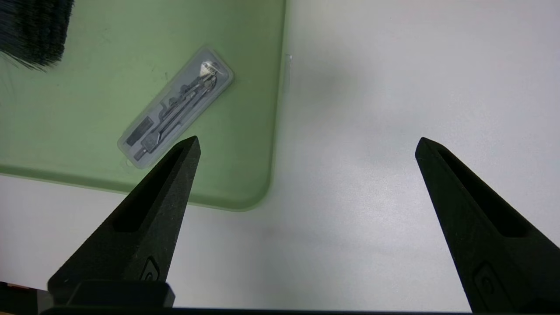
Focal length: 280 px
Q: How far away from the viewer does the surface at 204,118 sit?
A: ~257 millimetres
Q: What distance separates the case at pixel 176,106 from the camera?
A: ~245 millimetres
Q: Is the separation between the surface at 317,64 and the camera under 500 millimetres?
A: yes
Q: distance from camera to the surface at 369,200?
A: ~250 millimetres
Q: Please estimate how far the case at pixel 176,106 lies from the surface at 428,43.
A: ~212 millimetres
Q: quick check: the surface at 140,15 or the surface at 35,131 closer to cam?
A: the surface at 140,15
